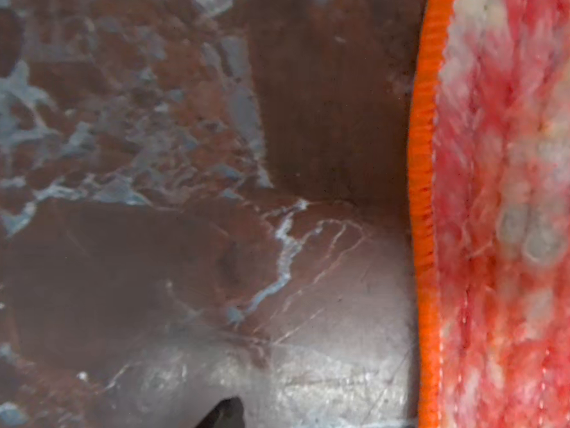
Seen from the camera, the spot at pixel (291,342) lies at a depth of 11.4 cm.
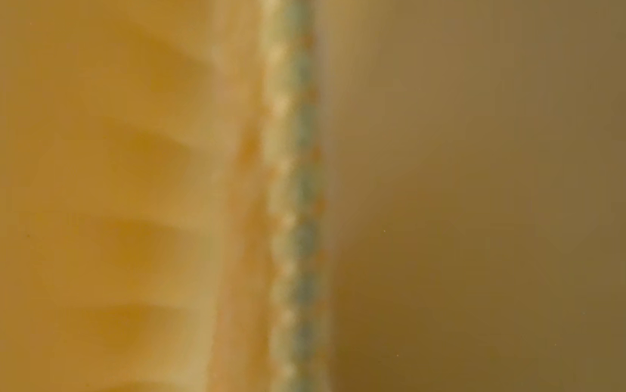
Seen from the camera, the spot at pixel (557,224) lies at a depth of 10.7 cm.
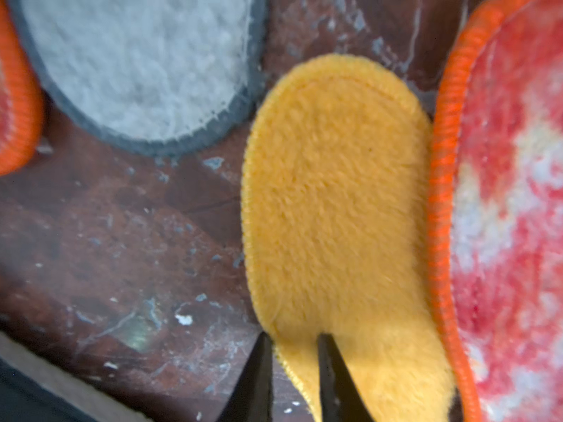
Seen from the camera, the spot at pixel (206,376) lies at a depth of 10.7 cm.
